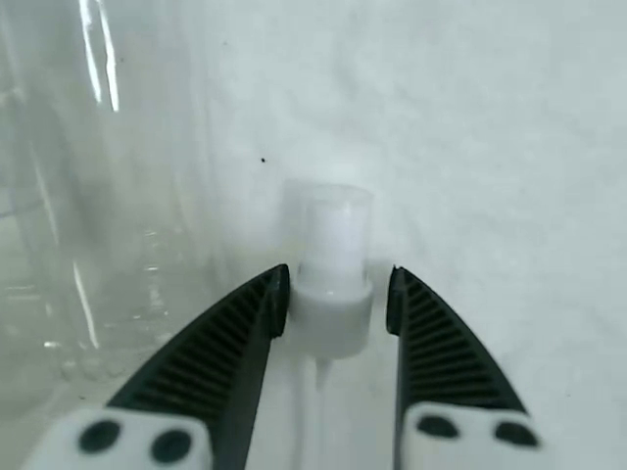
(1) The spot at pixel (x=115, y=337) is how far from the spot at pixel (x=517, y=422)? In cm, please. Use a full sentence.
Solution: The distance of the spot at pixel (x=517, y=422) from the spot at pixel (x=115, y=337) is about 12.3 centimeters.
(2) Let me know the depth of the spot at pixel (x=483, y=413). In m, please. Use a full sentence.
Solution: The distance from the camera to the spot at pixel (x=483, y=413) is 0.077 meters.
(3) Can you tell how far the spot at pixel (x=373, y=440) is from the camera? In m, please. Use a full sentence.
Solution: Seen from the camera, the spot at pixel (x=373, y=440) lies at a depth of 0.154 meters.
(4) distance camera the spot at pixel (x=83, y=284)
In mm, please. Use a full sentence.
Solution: The distance from the camera to the spot at pixel (x=83, y=284) is 139 millimeters.
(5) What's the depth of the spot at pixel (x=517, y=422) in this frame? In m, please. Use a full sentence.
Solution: Along the camera's viewing axis, the spot at pixel (x=517, y=422) is 0.075 meters out.
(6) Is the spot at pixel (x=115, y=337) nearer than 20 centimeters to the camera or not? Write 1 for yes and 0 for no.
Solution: 1
